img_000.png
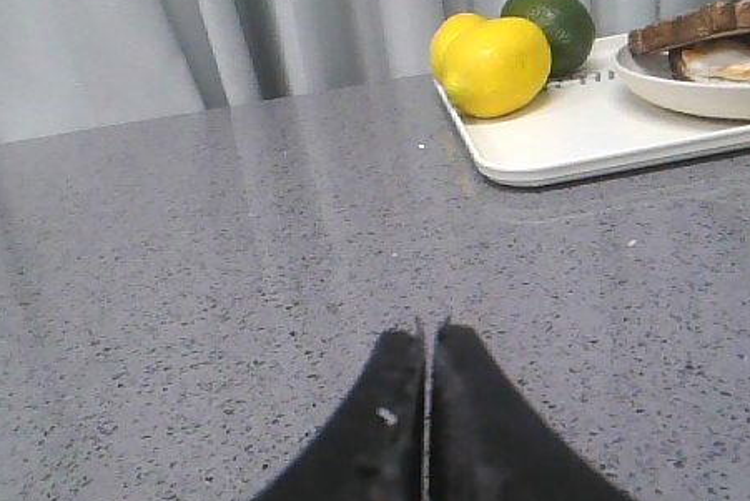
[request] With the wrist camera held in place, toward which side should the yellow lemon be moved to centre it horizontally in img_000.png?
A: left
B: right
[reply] A
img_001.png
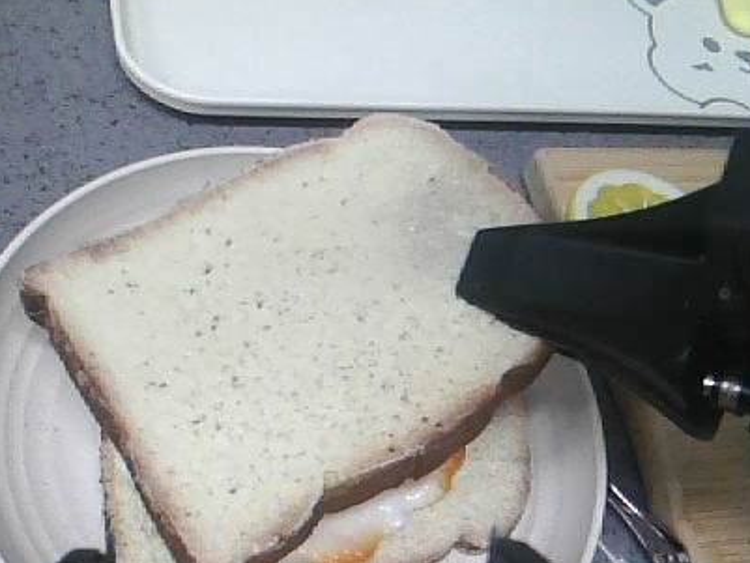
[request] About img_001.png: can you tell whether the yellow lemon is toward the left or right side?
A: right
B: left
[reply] A
